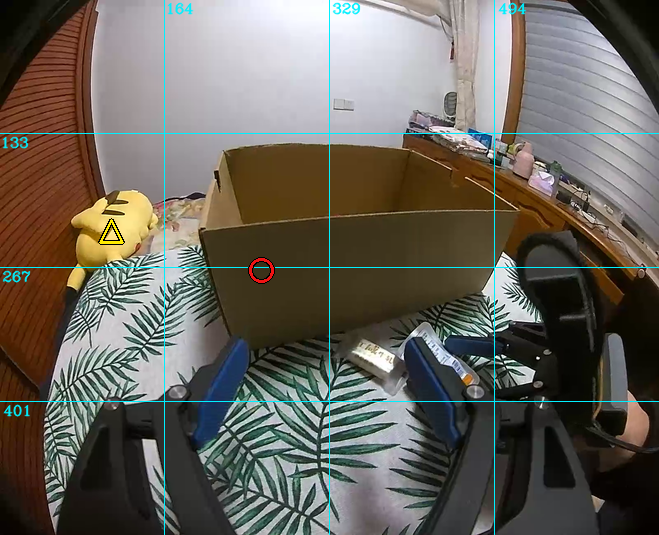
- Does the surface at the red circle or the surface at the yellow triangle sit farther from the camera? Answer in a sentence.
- Ranking the surface at the red circle and the surface at the yellow triangle by depth, the farther comes out as the surface at the yellow triangle.
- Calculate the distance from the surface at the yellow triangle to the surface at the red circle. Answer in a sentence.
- In the real scene, the surface at the yellow triangle and the surface at the red circle are separated by 78.0 cm, point to point.
